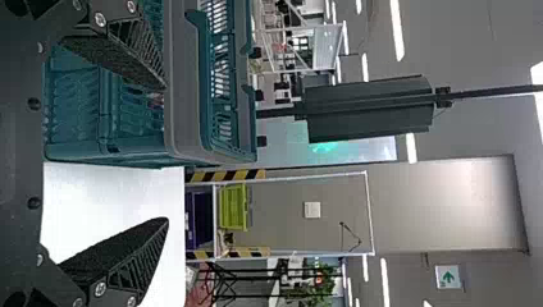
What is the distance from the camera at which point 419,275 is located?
12.217 feet

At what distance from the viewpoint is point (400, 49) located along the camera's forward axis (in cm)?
439.0

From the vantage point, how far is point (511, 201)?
6.793 ft

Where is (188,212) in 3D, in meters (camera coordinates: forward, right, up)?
(1.917, -0.599, -0.420)

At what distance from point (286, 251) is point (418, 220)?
1.060m

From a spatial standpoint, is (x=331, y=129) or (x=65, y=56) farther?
(x=331, y=129)

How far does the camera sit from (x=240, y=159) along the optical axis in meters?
0.474

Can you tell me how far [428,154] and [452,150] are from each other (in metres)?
0.539

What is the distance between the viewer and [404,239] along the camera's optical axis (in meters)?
2.141

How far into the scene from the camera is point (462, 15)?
2.776 meters

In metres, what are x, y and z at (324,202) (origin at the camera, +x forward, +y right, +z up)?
(2.263, 0.398, -0.411)

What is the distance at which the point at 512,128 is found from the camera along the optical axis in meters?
2.118

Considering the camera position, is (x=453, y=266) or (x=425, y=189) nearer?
(x=425, y=189)

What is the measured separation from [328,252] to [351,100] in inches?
48.05

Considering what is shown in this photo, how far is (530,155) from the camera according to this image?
1955 mm

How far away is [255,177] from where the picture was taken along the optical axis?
2.342 m

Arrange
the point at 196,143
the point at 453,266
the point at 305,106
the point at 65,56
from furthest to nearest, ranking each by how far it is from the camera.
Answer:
the point at 453,266 → the point at 305,106 → the point at 65,56 → the point at 196,143

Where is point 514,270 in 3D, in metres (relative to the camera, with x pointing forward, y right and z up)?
(2.136, 1.845, -0.917)

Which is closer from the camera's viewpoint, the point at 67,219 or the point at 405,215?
the point at 67,219

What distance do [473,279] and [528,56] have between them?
6.685 feet

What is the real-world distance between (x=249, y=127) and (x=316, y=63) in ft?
6.438

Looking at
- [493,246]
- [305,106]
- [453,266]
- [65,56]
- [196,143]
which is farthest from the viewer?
[453,266]

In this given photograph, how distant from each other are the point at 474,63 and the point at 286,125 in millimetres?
1936
